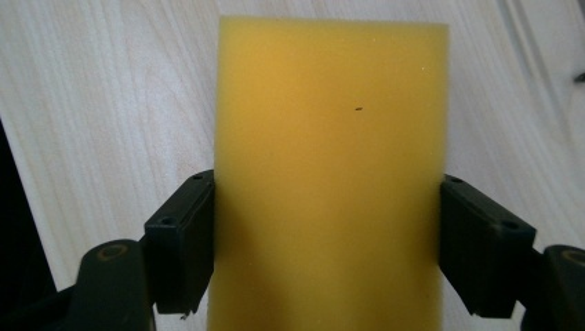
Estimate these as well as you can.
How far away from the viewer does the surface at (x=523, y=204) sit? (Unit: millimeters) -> Approx. 131 mm
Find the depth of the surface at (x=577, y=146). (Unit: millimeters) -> Approx. 132 mm
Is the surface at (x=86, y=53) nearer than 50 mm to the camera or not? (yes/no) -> No
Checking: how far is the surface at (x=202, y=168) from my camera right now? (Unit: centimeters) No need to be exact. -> Approx. 13 cm
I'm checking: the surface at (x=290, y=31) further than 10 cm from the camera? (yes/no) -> No
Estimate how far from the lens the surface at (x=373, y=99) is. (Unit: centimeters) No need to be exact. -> Approx. 7 cm
